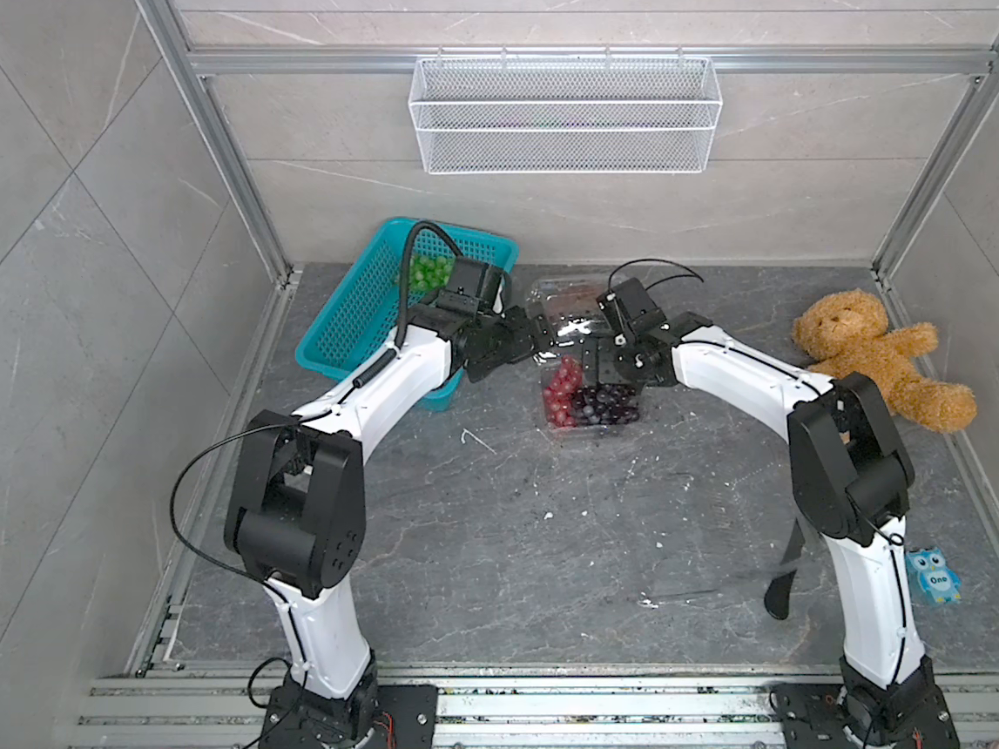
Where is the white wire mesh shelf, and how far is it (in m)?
(472, 124), 0.955 m
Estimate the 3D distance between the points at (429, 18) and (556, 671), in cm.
89.5
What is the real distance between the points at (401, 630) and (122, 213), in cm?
64.8
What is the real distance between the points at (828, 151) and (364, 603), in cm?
100.4
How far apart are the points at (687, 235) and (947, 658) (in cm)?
76.0
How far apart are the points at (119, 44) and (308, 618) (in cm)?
76.6
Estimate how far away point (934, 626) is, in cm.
82.9
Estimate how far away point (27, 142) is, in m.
0.68
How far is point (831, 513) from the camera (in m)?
0.56
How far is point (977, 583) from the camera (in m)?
0.86
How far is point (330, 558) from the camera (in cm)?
49.0
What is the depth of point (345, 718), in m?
0.64
